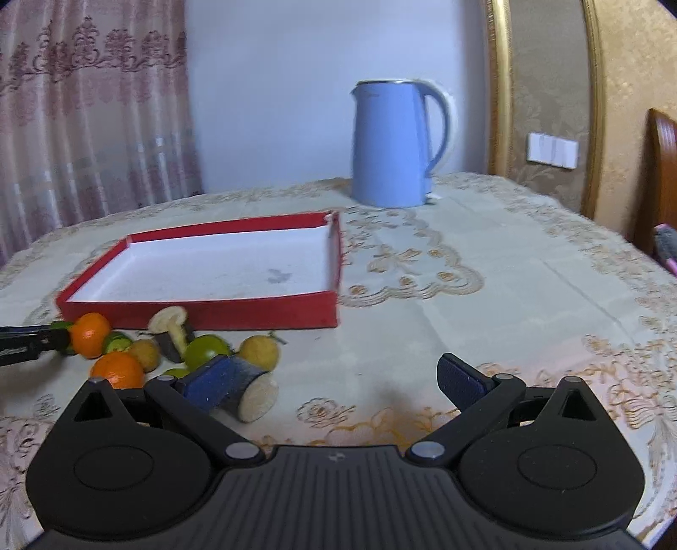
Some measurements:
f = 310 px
- Give an estimate of the distance between the point at x=535, y=50 and the point at x=461, y=80. I need it in mm.
- 293 millimeters
- How much extra distance from the camera does the point at x=317, y=149 have compared with the point at x=453, y=44? I need it in mm.
- 372 millimeters
- how far away is the point at x=317, y=149 from the point at x=505, y=119
I need it in mm.
- 702 millimeters
- Given the point at x=171, y=168 and the point at x=461, y=80, return the one closer to the camera.
- The point at x=461, y=80
- I'd like to know how much farther the point at x=535, y=50 is than the point at x=226, y=323 from where the camera is. I need it in mm.
- 370 millimeters
- From where this photo was taken, how far away is the point at x=505, y=119? I need it in mm.
- 767 millimeters
- Can you estimate how far the point at x=453, y=44 is from the point at x=226, y=323? I need it in mm.
- 1101 millimeters
